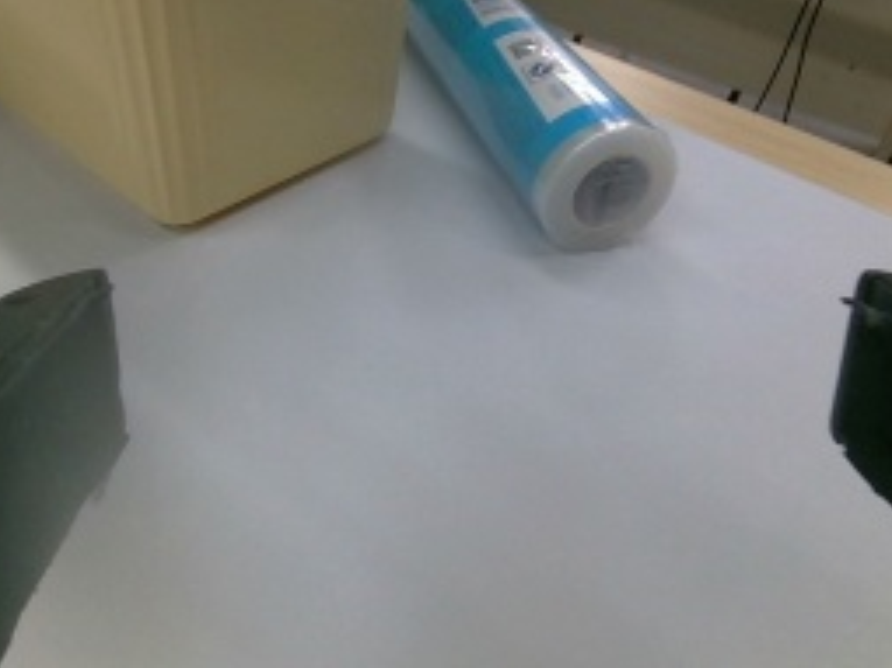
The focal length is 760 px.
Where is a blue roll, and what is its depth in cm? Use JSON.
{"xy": [540, 92], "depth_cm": 31.8}
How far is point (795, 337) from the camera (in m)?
0.286
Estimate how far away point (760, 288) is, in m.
0.309
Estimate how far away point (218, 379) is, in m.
0.249
